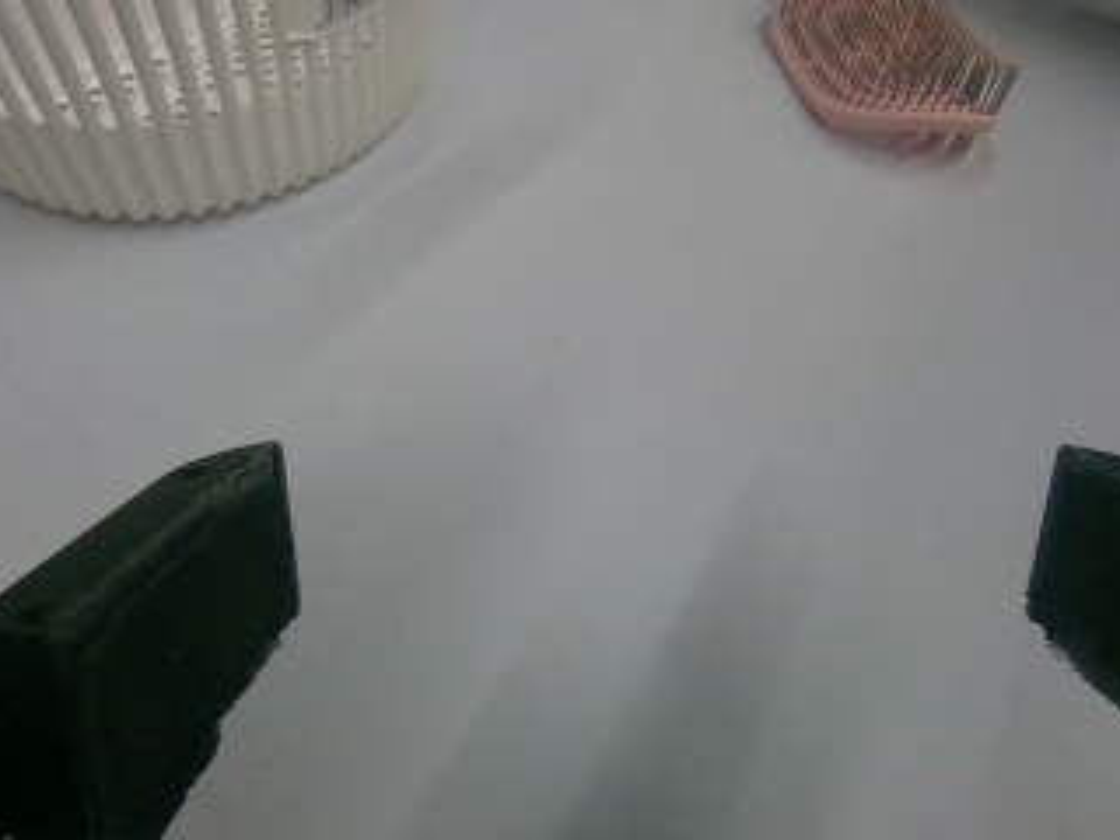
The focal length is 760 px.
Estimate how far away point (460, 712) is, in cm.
14.2
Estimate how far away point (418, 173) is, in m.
0.238
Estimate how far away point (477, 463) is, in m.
0.175
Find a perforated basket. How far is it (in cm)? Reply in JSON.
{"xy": [145, 110], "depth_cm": 18.1}
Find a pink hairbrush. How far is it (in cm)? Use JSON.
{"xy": [887, 61], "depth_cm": 30.5}
